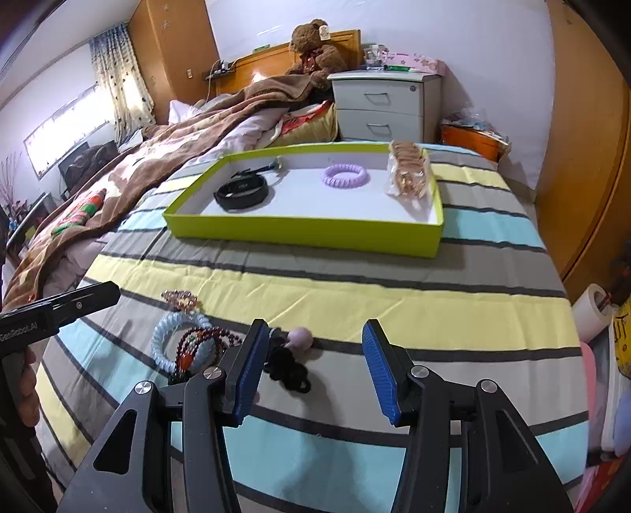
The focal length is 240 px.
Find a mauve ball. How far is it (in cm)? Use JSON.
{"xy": [301, 339], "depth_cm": 13.6}
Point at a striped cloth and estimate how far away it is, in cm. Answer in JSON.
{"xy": [480, 310], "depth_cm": 13.5}
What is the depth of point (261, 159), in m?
0.311
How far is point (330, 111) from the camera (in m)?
0.921
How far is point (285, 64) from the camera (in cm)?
122.4
